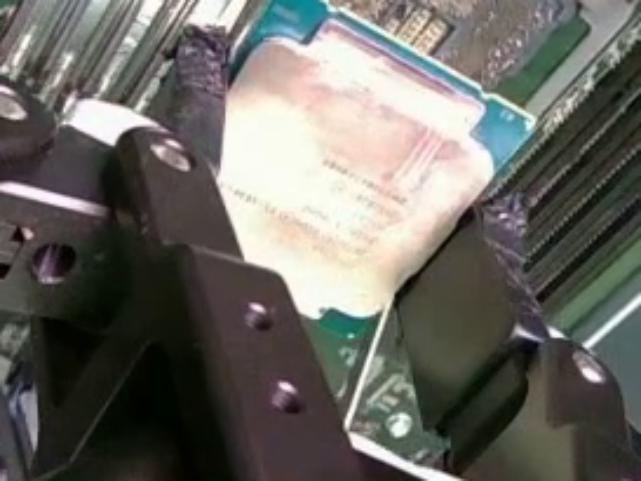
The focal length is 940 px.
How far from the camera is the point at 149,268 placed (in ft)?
0.305

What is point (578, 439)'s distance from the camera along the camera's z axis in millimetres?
101

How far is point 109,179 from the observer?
10.8 centimetres

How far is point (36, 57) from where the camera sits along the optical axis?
0.687ft

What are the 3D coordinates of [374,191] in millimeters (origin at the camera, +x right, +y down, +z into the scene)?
(8, -8, 147)

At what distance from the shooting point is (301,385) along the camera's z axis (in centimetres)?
8.0

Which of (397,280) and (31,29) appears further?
(31,29)

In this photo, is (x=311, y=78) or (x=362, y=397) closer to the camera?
(x=311, y=78)

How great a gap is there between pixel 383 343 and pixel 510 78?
0.087 m

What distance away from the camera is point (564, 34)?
0.694ft

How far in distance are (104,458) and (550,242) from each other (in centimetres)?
18.8

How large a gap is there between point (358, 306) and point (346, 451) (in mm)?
84

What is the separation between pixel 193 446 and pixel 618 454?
0.050 m

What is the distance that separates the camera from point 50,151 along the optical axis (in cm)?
10.7

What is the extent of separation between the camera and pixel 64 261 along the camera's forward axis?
105 millimetres

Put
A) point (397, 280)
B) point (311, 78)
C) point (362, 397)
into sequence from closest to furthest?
point (311, 78)
point (397, 280)
point (362, 397)

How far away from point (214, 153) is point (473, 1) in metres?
0.104

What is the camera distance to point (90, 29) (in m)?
0.207

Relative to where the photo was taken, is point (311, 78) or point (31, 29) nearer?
point (311, 78)

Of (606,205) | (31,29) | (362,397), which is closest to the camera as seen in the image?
(31,29)

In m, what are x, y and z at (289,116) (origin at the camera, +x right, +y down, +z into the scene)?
(-0.005, -0.018, 0.138)

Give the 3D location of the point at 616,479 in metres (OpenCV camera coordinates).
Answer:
(0.030, 0.024, 0.096)
